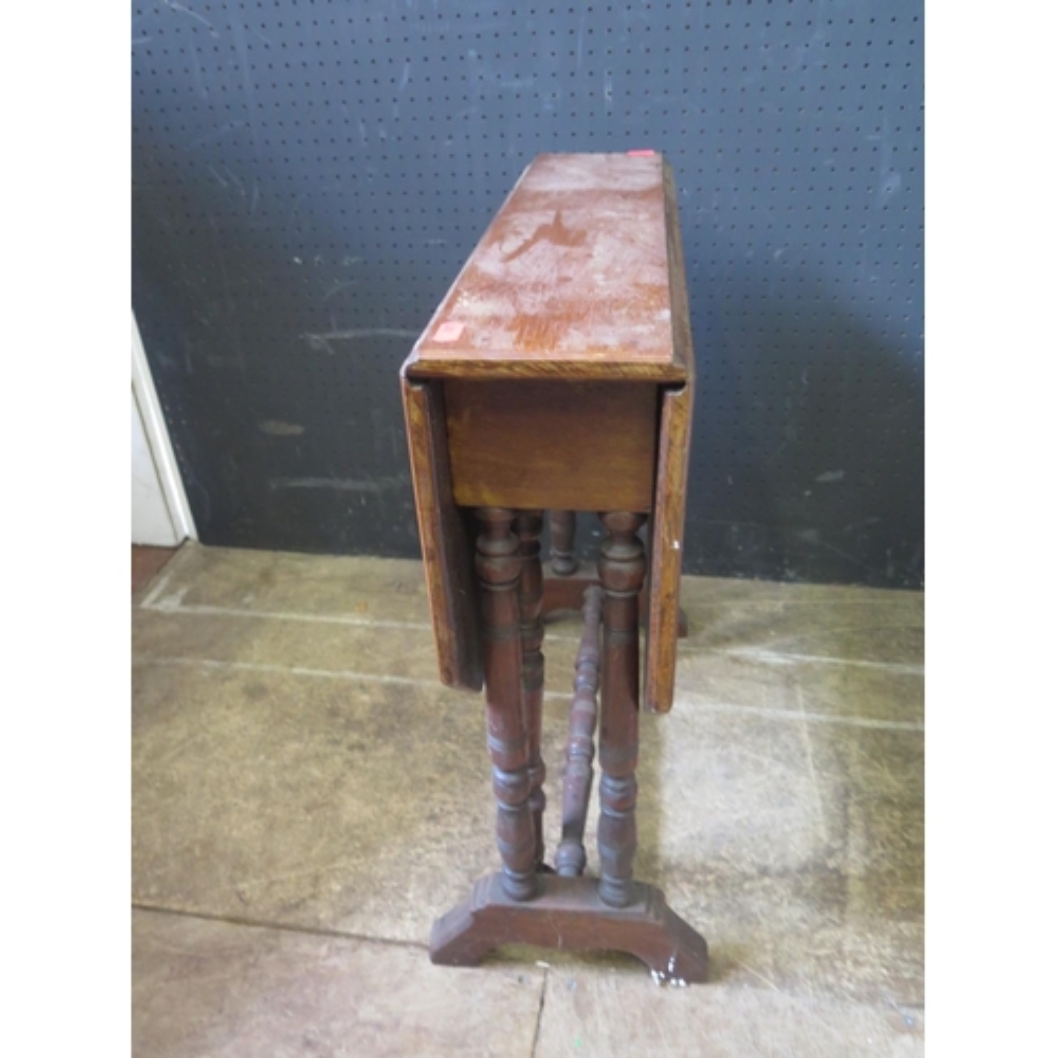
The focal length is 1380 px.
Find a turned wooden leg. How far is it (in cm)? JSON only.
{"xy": [621, 703], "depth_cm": 127.8}
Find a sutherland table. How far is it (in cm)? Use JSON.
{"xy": [561, 445], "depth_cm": 111.5}
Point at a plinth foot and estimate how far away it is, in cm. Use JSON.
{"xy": [572, 927], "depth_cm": 140.4}
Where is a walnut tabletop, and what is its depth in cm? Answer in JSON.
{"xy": [570, 280], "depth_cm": 117.4}
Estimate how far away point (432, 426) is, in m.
1.091
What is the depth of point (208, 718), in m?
1.797
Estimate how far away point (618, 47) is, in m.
1.665
